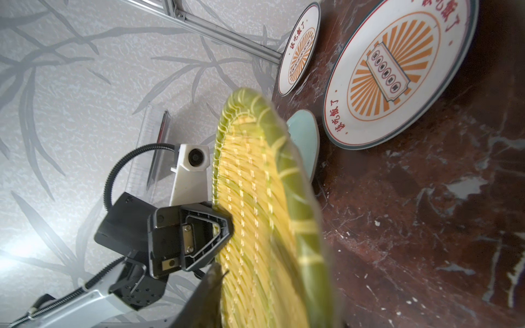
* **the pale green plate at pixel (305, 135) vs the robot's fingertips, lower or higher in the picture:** higher
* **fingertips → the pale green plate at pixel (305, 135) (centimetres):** 29.7
